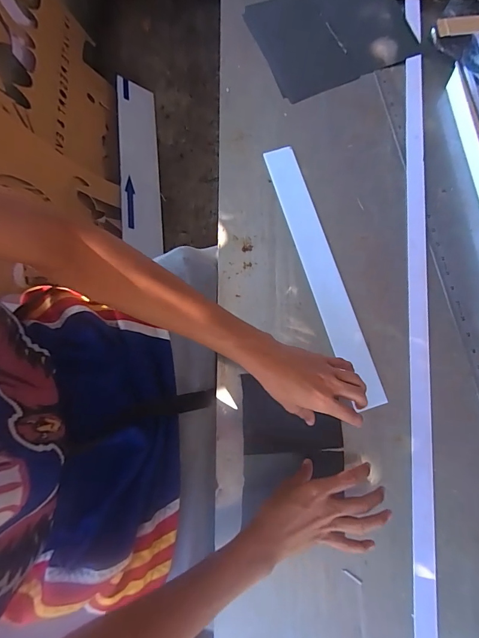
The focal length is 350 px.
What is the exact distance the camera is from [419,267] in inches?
20.75

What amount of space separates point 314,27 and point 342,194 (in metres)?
0.390

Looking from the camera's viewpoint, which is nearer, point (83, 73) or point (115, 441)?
point (115, 441)

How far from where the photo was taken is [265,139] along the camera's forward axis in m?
0.628

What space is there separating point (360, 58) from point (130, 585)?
3.053 feet

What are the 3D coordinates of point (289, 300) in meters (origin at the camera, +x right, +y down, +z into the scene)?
(0.085, -0.029, 0.548)

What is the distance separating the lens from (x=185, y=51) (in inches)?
68.74

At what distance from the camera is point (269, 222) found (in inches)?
23.17

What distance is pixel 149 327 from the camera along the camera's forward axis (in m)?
0.506

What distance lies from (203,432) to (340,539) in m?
0.212

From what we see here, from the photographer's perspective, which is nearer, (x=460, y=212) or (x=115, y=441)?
(x=115, y=441)

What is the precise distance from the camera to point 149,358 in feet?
1.611

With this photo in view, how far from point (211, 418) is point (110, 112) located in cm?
156.3

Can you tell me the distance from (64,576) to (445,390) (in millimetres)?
533

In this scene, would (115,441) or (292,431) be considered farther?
(292,431)

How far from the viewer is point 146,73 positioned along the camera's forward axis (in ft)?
5.892

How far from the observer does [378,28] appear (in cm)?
64.6

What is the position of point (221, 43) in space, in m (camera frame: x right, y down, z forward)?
(-0.025, -0.530, 0.698)

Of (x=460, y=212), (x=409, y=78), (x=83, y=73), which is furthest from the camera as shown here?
(x=83, y=73)

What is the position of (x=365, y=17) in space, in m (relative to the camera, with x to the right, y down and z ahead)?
(0.252, -0.585, 0.664)

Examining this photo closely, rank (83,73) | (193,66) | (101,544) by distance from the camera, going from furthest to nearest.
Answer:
(193,66), (83,73), (101,544)

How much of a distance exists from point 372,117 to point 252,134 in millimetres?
214

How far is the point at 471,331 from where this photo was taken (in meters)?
0.494
